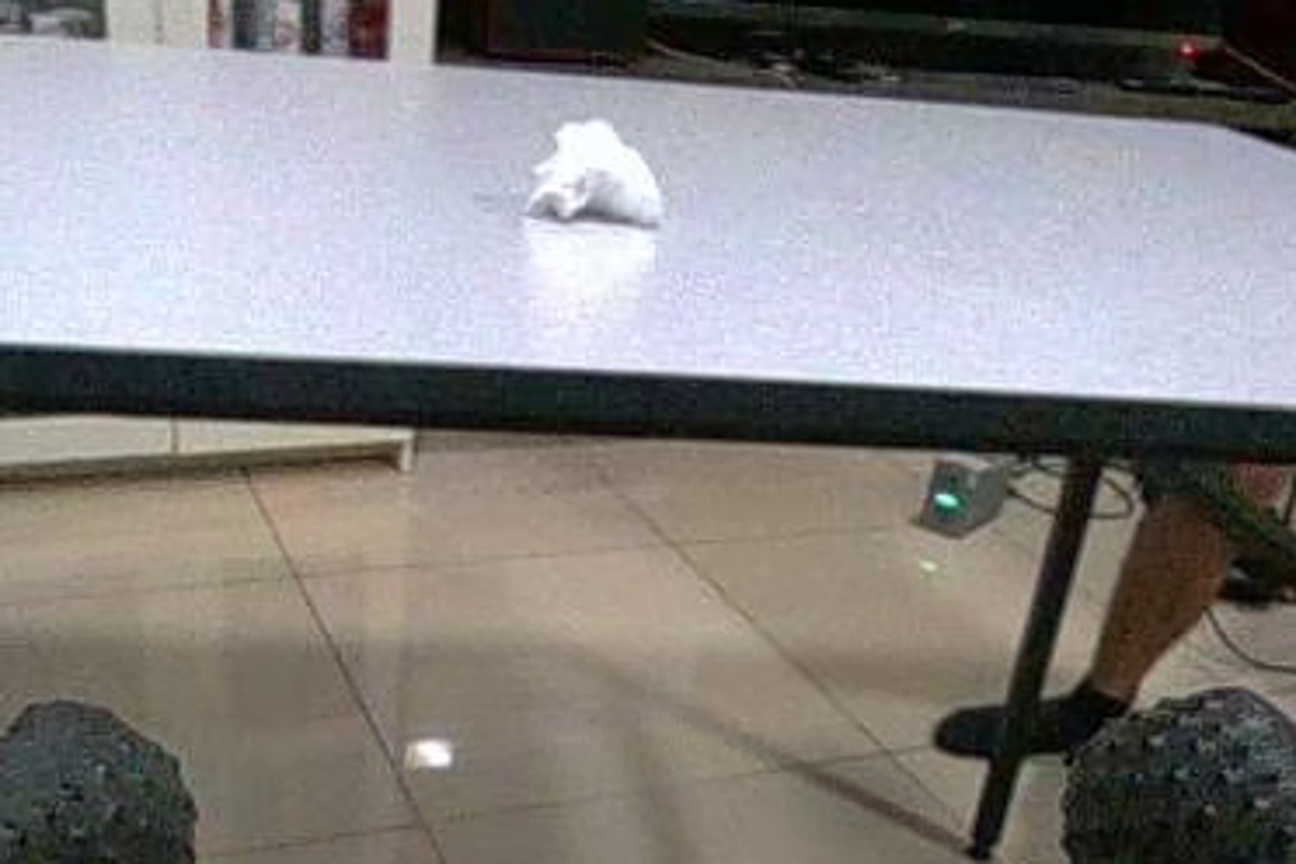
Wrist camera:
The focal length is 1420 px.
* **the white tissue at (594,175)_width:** 4.8 cm
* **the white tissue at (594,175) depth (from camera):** 58.1 cm
